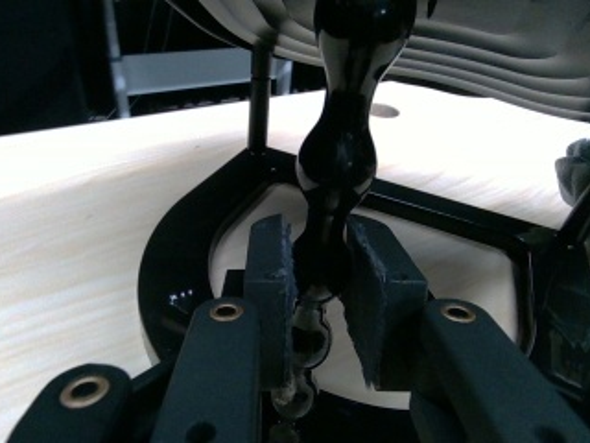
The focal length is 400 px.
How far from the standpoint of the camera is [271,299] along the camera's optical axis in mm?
76

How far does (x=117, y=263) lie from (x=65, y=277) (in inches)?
1.15

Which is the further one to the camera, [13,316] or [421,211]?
[421,211]

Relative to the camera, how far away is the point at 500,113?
530 mm

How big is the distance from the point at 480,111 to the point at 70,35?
3.833 ft

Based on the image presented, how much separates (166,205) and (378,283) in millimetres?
245

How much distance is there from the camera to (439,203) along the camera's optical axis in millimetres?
314

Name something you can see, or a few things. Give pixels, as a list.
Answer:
- black base ring [176, 240]

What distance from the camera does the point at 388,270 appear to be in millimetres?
79

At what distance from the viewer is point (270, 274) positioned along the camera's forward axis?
0.077 meters

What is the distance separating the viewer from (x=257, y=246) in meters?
0.089

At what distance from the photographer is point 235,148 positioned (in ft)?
1.249

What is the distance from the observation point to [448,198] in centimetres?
32.2

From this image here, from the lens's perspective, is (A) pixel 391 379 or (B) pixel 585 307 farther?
(B) pixel 585 307

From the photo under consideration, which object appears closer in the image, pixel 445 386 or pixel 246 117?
pixel 445 386

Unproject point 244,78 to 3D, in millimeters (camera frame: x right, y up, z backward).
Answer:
(-226, 635, -1770)

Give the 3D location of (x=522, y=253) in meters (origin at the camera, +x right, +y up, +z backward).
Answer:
(0.157, -0.022, -0.281)

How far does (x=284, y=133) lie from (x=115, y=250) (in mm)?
226
